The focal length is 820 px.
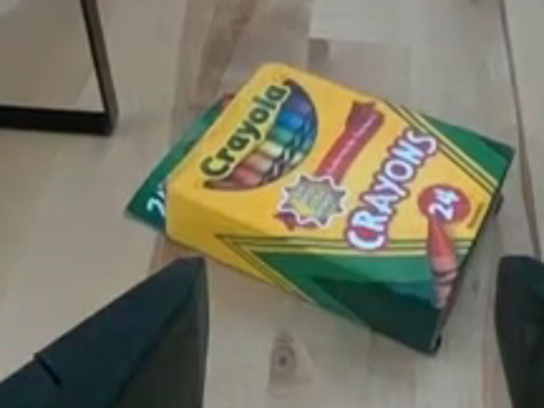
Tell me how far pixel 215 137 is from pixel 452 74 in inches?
4.54

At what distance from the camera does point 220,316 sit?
26.4cm

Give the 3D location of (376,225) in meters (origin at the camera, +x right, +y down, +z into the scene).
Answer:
(0.033, 0.006, 0.256)

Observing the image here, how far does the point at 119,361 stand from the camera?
0.075 m

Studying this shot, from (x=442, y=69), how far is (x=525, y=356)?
25.7 cm

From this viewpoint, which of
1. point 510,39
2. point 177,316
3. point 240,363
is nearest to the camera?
point 177,316

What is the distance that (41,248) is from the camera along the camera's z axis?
0.281 metres

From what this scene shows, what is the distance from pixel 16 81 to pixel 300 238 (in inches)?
5.97

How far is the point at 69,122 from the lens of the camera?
1.043ft

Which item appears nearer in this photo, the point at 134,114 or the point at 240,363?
the point at 240,363

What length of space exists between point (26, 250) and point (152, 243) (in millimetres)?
43

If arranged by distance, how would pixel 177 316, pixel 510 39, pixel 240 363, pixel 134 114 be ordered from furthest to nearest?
pixel 510 39 → pixel 134 114 → pixel 240 363 → pixel 177 316

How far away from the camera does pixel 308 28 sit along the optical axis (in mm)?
356

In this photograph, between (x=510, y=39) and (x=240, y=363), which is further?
(x=510, y=39)

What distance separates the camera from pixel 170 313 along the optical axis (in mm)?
87

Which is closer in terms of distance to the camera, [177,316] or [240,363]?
[177,316]

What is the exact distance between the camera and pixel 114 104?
1.007 ft

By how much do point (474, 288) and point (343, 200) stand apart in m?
0.053

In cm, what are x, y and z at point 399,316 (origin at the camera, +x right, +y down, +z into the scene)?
(3.8, 3.3, 24.9)

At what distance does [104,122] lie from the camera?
12.31 inches

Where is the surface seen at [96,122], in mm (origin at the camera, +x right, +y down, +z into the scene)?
(-68, -32, 317)

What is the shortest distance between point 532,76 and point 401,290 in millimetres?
140

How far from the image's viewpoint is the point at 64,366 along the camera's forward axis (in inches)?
2.91
